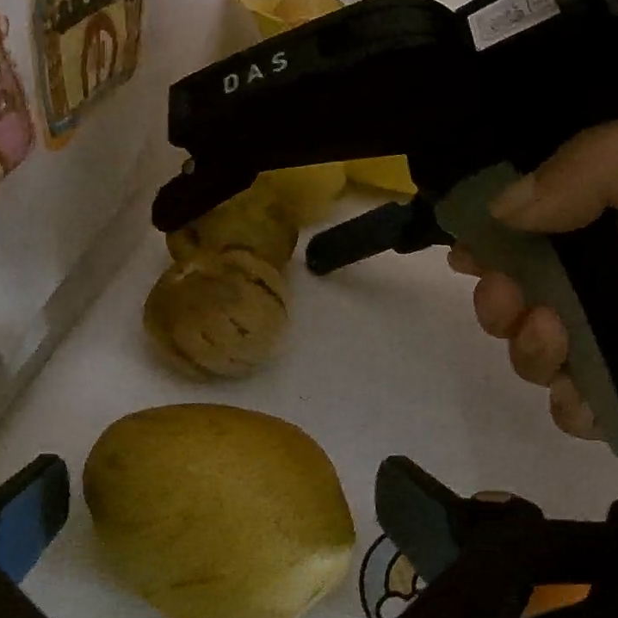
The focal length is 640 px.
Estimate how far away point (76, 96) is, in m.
0.192
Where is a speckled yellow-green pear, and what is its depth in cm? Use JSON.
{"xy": [218, 509], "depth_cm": 12.7}
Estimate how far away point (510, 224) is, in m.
0.146
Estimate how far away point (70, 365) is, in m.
0.222
